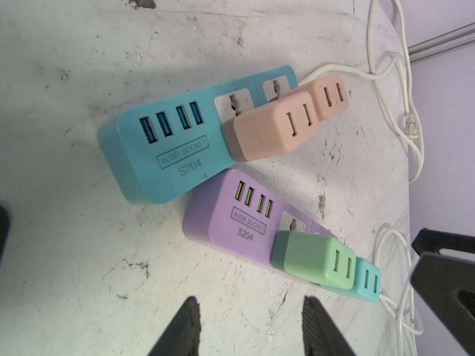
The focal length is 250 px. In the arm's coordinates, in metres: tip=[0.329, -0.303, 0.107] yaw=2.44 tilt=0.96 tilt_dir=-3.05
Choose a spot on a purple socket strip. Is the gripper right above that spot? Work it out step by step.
Purple socket strip: pixel (220, 227)
Spot straight below the gripper: (150, 274)
Gap right in the picture ≈ 0.028 m
Gap up in the picture ≈ 0.026 m
Picture right, in the arm's axes = (cos(yaw), sin(yaw)) = (cos(2.44), sin(2.44)) = (-0.764, 0.645)
Picture up, in the arm's axes = (-sin(yaw), cos(yaw)) = (-0.645, -0.764)
Move = gap right · picture right + gap up · picture up = 0.028 · (-0.764, 0.645) + 0.026 · (-0.645, -0.764) = (-0.038, -0.002) m
Goal = tip + move = (0.329, -0.303) + (-0.038, -0.002) = (0.291, -0.305) m
Length of the move = √((-0.038)² + (-0.002)²) = 0.038 m
Lined up (within 0.02 m)? 0.038 ≥ 0.02, so no
